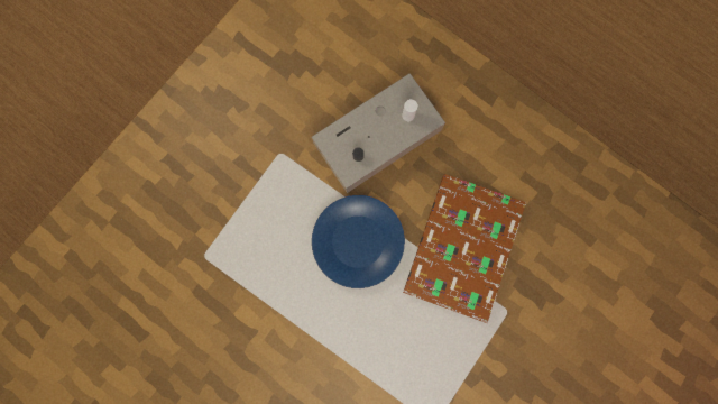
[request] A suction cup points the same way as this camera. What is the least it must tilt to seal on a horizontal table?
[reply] 8°.
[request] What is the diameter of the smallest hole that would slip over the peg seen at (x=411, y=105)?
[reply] 2.2 cm.
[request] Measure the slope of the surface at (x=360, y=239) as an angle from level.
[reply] 0°.
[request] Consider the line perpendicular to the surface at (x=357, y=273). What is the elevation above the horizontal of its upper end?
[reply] 68°.
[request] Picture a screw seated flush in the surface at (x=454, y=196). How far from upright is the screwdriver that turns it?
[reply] 0°.
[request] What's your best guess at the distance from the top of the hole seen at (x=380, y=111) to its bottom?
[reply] 0.6 cm.
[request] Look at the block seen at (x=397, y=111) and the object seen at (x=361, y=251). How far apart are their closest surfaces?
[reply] 0.8 cm.
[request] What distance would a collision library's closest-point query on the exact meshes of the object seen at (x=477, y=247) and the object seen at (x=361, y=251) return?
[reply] 2.2 cm.
